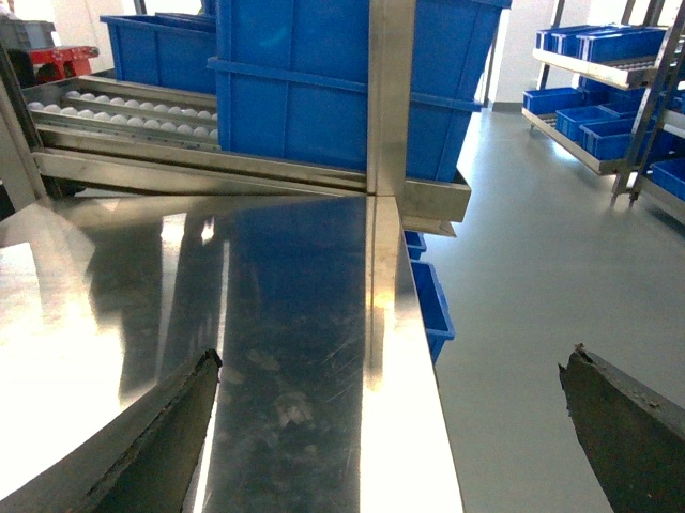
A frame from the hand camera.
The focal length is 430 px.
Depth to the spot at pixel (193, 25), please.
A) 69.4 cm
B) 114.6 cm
B) 114.6 cm
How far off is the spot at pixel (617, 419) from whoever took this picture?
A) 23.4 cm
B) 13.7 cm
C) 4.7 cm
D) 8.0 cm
D) 8.0 cm
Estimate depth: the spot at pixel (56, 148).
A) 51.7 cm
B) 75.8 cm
B) 75.8 cm
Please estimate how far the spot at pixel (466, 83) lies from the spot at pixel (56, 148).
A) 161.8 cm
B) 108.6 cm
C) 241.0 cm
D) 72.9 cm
D) 72.9 cm
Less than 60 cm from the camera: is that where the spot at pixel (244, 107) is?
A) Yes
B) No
B) No
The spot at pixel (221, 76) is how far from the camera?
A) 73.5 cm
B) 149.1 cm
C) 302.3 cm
A) 73.5 cm
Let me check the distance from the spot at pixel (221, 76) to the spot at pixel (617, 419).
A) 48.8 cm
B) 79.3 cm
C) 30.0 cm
B) 79.3 cm
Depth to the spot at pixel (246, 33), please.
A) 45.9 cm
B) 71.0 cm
B) 71.0 cm
